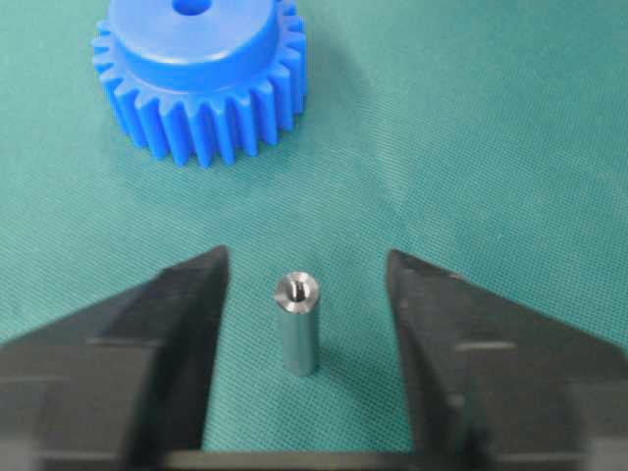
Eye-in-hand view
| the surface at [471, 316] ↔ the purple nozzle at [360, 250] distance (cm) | not in the image |
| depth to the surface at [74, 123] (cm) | 25.5 |
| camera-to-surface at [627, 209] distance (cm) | 23.1 |
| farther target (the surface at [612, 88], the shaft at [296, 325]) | surface at [612, 88] |
